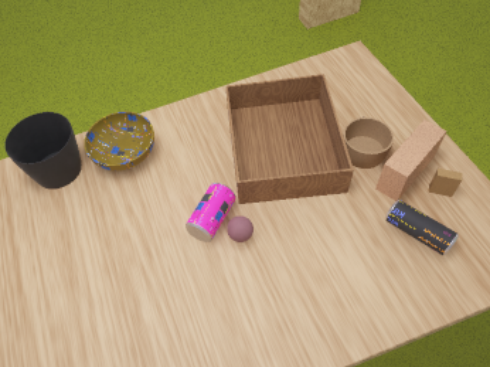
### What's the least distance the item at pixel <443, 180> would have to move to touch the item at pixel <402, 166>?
Approx. 0.030 meters

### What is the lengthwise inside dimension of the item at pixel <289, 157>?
Approx. 0.292 meters

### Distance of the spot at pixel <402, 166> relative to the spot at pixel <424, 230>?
Approx. 0.137 meters

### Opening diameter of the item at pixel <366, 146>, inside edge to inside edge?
Approx. 0.102 meters

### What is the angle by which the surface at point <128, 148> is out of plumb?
Approx. 90 degrees

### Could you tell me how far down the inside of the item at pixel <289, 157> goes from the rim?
Approx. 0.082 meters

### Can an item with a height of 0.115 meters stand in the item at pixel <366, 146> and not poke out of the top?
No

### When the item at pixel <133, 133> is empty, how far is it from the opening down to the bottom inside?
Approx. 0.056 meters

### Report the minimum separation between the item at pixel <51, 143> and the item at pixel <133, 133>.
Approx. 0.015 meters

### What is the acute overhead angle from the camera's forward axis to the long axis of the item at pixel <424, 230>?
Approx. 47 degrees

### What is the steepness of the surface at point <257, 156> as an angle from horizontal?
Approx. 0 degrees

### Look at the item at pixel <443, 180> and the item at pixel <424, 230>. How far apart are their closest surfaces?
Approx. 0.080 meters

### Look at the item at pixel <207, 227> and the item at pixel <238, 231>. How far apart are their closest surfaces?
Approx. 0.015 meters

